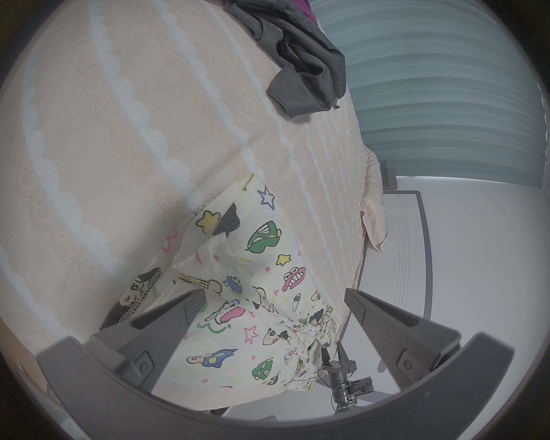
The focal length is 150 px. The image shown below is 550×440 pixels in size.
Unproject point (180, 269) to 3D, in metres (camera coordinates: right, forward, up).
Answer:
(-0.062, 0.086, -0.033)

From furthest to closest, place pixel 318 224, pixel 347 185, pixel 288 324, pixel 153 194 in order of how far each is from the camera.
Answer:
1. pixel 347 185
2. pixel 318 224
3. pixel 288 324
4. pixel 153 194

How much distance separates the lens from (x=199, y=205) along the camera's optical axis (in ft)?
0.387

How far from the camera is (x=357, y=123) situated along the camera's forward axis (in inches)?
31.67

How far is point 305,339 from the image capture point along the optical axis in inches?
10.44

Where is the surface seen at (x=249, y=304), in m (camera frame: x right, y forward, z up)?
(-0.025, 0.132, -0.081)

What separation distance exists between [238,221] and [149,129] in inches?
4.22

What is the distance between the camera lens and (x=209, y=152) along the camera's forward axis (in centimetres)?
12.0

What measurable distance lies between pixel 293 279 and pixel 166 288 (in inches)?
7.11

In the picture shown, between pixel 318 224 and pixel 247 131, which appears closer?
pixel 247 131

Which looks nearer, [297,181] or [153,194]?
[153,194]

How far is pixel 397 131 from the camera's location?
96.5 cm

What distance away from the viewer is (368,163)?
0.884 metres

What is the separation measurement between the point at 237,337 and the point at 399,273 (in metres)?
0.941

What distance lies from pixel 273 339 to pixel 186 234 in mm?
189

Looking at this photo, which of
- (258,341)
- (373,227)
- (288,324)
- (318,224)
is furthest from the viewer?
(373,227)

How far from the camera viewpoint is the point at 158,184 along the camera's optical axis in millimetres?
90

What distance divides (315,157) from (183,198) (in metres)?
0.257

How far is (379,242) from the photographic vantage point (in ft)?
2.664

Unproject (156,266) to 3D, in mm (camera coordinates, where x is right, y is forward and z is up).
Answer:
(-88, 90, -35)

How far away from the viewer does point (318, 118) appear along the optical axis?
292mm

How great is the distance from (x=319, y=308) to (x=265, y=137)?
377 millimetres

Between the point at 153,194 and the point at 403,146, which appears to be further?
the point at 403,146
